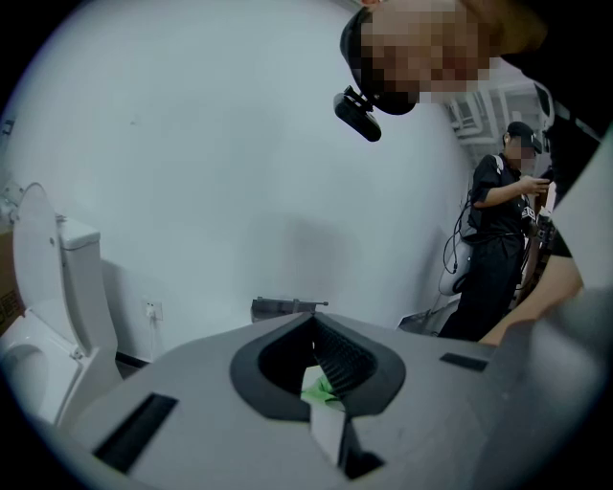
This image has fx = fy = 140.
Which sits closer to the camera, pixel <429, 255> or pixel <349, 251>, in this frame? Pixel <349, 251>.
Please give distance of pixel <301, 240> from pixel <273, 170>. 26.9 centimeters.
Tell me how far into the scene pixel <271, 149> sits, measured from the camera. 43.0 centimeters.
What's the z-distance of pixel <332, 208> from the camera? 56.9 centimeters.
